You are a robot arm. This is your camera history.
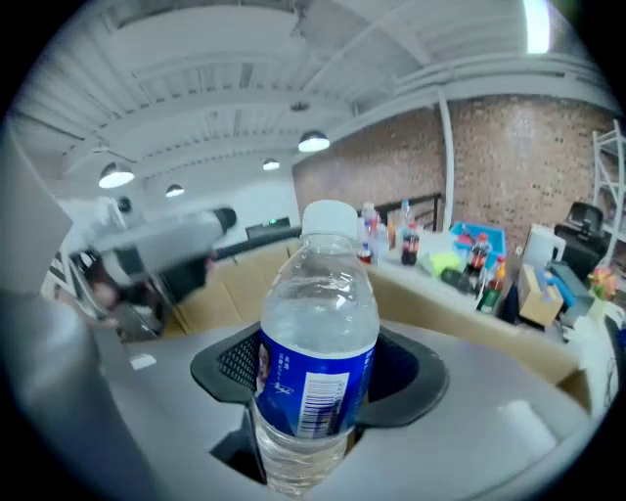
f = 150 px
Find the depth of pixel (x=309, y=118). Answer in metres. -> About 2.90 m.
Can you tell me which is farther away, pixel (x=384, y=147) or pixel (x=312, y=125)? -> Looks like pixel (x=312, y=125).
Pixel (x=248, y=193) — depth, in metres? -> I'd estimate 5.17 m.
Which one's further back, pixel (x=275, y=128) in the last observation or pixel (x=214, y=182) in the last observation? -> The more distant is pixel (x=214, y=182) in the last observation.
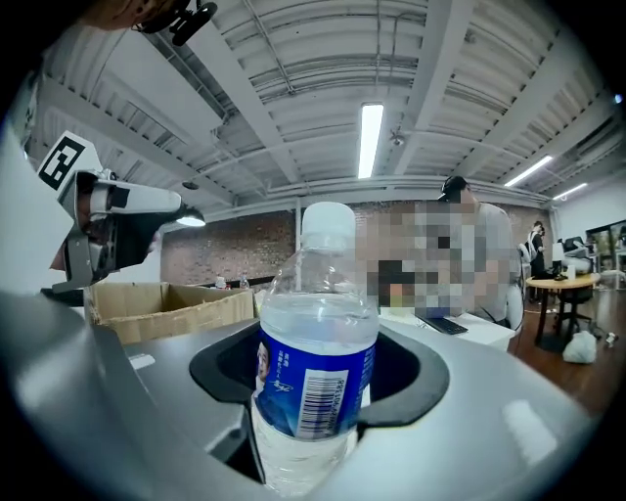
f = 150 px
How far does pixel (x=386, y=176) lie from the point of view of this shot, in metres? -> Approximately 2.28 m.
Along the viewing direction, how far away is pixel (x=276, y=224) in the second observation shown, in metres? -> It's roughly 3.21 m from the lens.
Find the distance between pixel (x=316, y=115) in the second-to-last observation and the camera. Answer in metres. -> Pixel (x=316, y=115) in the second-to-last observation sits about 2.77 m away.
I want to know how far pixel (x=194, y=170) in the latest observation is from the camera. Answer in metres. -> The depth is 2.21 m.
